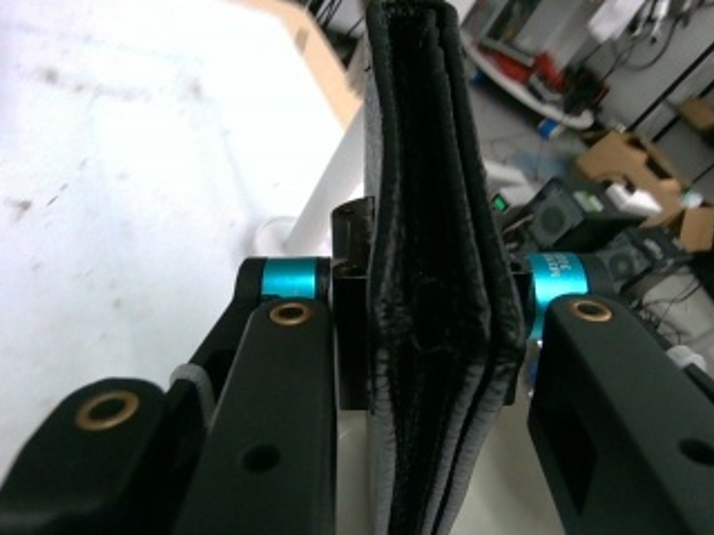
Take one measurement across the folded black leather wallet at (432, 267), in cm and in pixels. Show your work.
Actual span ≈ 2.0 cm
Edges: (369, 268), (507, 266)
Apparent span = √((507 − 369)² + (268 − 266)²) = 138 px
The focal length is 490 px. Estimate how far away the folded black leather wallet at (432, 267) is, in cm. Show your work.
Distance = focal length × actual span / apparent span = 490 × 2.0 / 138 = 7.1 cm
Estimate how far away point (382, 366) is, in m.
0.072
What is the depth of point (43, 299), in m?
0.228
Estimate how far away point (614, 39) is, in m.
2.930
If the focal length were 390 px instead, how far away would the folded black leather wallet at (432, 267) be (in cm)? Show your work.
Distance = focal length × actual span / apparent span = 390 × 2.0 / 138 = 5.7 cm
